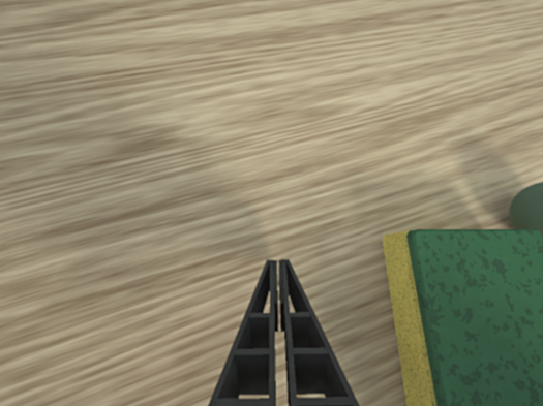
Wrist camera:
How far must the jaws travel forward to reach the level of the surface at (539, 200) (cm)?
2.9 centimeters

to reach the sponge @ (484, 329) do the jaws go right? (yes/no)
yes

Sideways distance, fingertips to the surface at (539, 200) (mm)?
right: 141 millimeters

